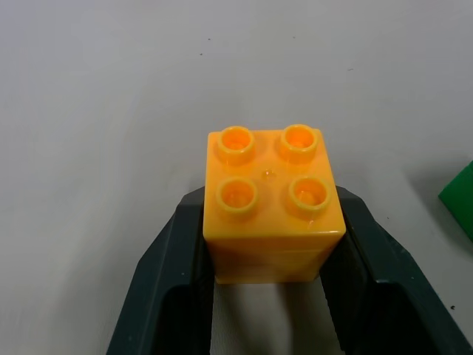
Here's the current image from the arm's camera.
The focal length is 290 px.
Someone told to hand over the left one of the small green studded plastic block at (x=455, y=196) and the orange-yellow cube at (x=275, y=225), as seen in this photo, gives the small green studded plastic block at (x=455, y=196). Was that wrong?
yes
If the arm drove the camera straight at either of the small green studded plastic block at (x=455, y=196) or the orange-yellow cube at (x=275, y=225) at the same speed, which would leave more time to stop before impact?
the small green studded plastic block
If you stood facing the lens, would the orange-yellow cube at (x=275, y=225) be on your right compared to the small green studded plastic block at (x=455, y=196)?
yes
